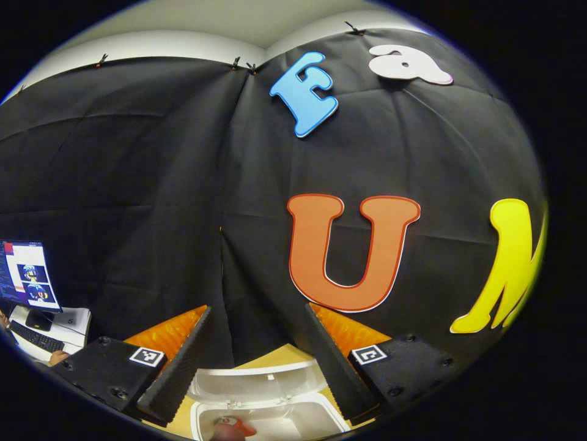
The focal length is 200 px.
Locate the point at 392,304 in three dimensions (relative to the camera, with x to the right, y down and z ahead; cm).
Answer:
(21.3, 19.1, 33.6)

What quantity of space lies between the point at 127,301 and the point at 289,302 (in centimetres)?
58.7

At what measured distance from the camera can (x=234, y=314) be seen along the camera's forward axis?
0.626m

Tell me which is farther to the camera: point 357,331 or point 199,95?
point 199,95

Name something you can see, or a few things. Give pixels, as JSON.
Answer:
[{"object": "bin", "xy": [269, 403]}]

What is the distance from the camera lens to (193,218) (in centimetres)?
57.0

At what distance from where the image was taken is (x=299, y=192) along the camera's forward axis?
49.4 cm

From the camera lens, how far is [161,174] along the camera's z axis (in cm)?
50.1

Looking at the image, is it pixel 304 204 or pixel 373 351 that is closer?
pixel 373 351

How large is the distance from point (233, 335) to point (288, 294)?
38.4cm

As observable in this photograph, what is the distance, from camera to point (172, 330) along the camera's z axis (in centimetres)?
8.7

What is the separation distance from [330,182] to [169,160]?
49.5 cm

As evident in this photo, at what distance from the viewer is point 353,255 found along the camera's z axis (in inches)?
15.84

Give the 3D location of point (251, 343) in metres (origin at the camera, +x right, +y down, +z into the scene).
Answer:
(-0.146, 0.547, 0.616)

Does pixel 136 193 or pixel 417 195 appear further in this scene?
pixel 136 193

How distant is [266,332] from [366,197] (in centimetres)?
60.5

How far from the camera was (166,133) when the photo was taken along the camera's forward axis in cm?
48.6

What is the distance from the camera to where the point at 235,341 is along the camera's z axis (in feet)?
2.053
